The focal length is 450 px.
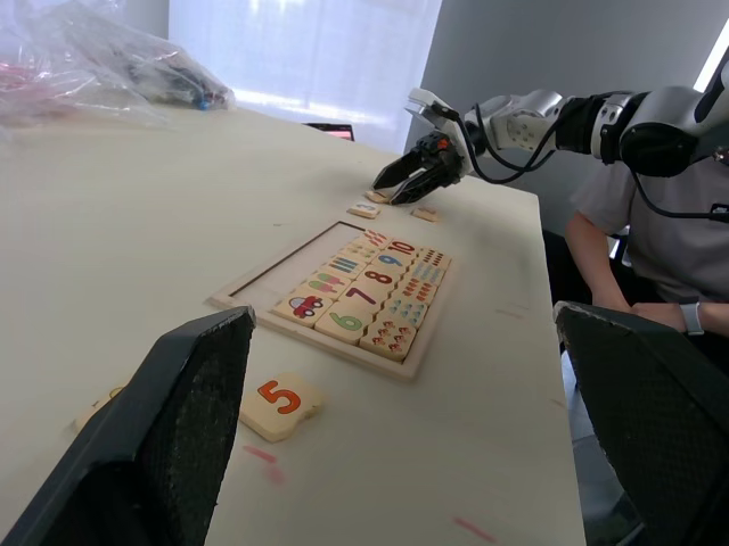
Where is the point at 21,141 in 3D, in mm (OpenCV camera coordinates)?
(-347, -132, 448)

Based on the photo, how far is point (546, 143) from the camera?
1.669ft

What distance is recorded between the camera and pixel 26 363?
7.67 inches

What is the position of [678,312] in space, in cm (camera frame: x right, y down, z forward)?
(60.6, 7.7, 85.6)

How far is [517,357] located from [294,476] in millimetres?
174

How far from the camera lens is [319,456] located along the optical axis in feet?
0.608

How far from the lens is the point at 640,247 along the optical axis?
97.0 centimetres

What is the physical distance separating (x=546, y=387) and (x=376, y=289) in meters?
0.127

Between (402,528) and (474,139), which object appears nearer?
(402,528)

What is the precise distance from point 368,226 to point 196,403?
0.390 metres

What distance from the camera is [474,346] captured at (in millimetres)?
291

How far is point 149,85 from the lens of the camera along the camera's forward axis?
0.735m

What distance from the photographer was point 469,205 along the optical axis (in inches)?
23.83

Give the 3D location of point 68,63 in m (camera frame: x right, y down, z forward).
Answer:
(-0.373, -0.265, 0.560)

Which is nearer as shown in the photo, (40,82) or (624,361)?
(624,361)

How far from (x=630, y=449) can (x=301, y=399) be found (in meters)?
0.156

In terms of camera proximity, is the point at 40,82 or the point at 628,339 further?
the point at 40,82

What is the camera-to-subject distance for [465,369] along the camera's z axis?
266mm

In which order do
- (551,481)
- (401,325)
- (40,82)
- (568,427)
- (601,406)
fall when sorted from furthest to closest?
(40,82) → (401,325) → (568,427) → (551,481) → (601,406)

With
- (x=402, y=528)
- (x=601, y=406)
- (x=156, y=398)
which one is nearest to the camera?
(x=156, y=398)

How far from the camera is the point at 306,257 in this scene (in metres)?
0.351

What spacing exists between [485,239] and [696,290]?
707 mm

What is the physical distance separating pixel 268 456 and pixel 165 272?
0.519 ft
